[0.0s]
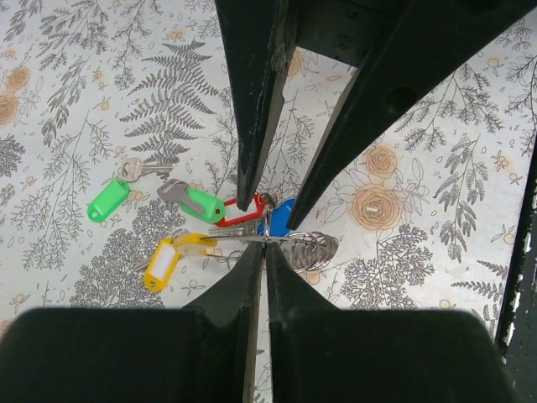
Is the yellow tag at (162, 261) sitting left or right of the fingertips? Left
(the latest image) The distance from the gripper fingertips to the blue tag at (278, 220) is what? ~129 millimetres
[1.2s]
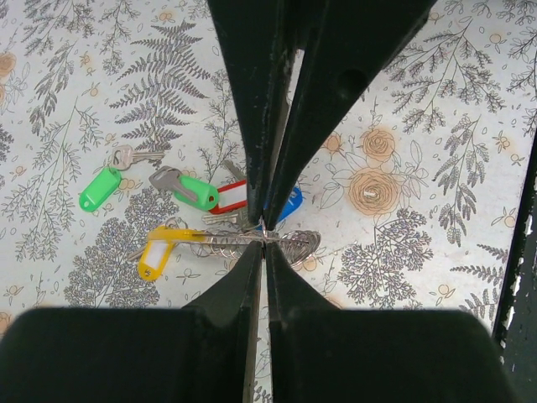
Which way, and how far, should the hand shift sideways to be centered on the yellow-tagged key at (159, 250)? Left 91 millimetres
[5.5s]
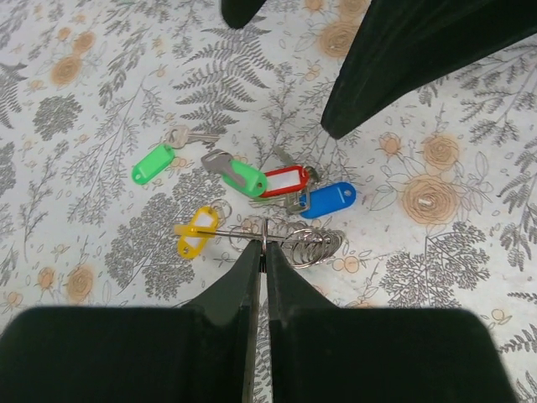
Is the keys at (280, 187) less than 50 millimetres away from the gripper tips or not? No
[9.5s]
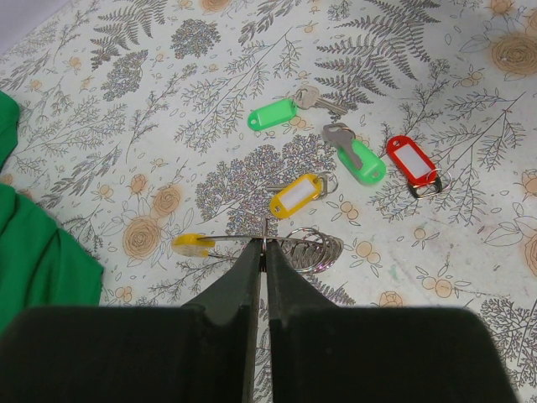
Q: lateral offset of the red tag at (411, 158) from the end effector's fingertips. Right 117 millimetres
